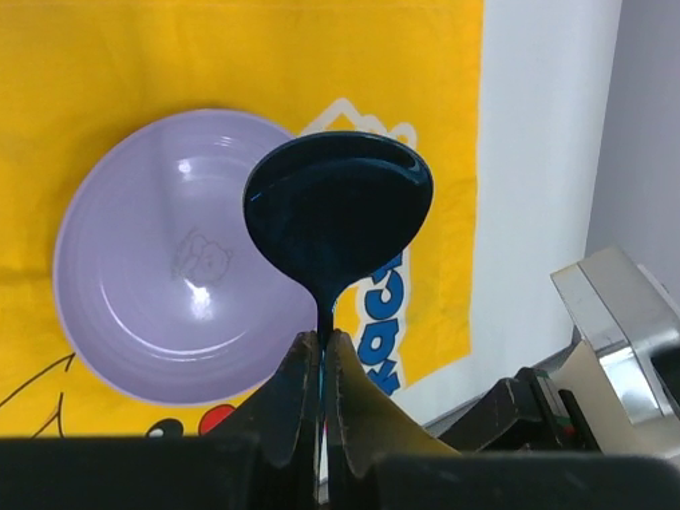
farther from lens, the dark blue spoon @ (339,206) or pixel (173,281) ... pixel (173,281)
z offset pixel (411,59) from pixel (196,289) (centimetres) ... 5.9
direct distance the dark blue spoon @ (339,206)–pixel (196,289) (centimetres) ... 25.9
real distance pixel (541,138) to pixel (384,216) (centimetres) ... 48.0
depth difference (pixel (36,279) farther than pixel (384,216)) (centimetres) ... 17.6
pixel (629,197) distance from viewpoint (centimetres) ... 65.5
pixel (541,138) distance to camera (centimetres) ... 54.5
